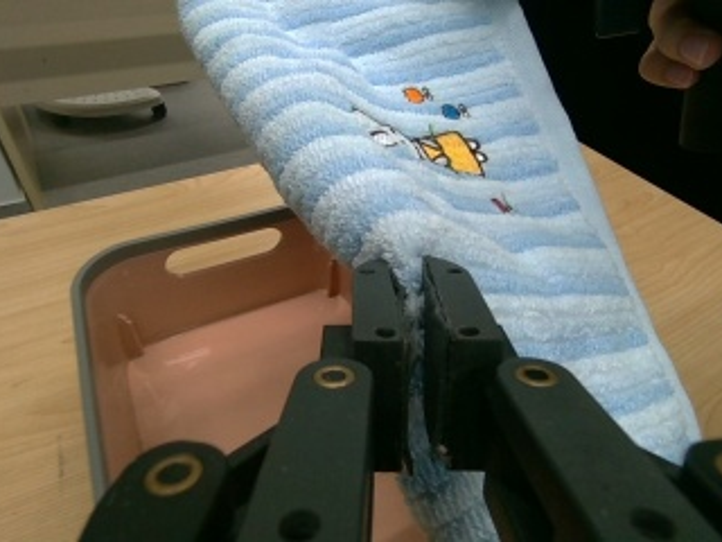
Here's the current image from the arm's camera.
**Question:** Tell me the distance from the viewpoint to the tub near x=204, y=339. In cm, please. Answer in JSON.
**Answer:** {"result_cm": 36.7}

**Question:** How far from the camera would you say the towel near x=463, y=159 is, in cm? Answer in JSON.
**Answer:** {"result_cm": 18.1}

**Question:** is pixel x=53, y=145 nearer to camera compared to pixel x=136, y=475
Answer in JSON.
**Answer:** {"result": false}

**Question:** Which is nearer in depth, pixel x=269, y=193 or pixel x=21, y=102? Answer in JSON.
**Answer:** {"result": "pixel x=269, y=193"}

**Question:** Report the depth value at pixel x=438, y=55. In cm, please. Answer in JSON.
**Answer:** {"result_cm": 19.5}

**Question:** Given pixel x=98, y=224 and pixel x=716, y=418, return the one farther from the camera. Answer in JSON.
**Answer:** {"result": "pixel x=98, y=224"}

